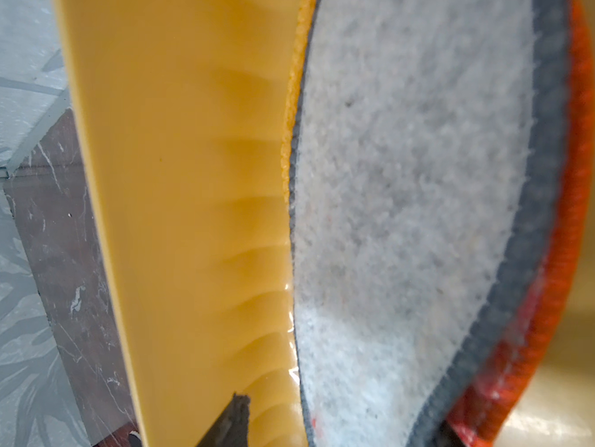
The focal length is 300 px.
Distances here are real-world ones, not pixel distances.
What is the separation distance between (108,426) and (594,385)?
61.5 centimetres

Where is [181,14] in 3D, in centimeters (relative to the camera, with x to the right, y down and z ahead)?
(-3.4, -5.9, 9.8)

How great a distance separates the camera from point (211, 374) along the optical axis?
0.133 metres

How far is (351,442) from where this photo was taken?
9.8 cm

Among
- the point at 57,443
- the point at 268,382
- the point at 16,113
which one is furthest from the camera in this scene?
the point at 57,443

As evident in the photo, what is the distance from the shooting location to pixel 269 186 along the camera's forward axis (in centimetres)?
13.1

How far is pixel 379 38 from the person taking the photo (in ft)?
0.245

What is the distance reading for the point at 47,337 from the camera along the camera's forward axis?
65.1cm

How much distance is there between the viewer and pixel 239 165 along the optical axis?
12.2 centimetres

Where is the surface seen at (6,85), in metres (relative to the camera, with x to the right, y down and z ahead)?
(-0.280, -0.125, 0.327)

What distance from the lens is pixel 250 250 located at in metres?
0.134

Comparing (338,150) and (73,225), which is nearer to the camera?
(338,150)

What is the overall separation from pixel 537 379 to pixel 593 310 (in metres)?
0.026

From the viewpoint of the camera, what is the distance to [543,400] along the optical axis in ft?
0.266

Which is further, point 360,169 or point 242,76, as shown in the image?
point 242,76

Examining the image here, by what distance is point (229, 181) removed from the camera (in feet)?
0.396

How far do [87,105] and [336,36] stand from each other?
0.069 m

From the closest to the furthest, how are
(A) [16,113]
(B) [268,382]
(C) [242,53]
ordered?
(C) [242,53]
(B) [268,382]
(A) [16,113]

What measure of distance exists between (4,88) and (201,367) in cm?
37.0

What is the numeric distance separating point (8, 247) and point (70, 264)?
33.6 cm

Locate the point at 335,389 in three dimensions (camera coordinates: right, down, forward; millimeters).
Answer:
(13, 54, 101)

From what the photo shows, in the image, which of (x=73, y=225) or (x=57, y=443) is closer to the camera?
(x=73, y=225)

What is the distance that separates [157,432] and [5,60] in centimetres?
32.7
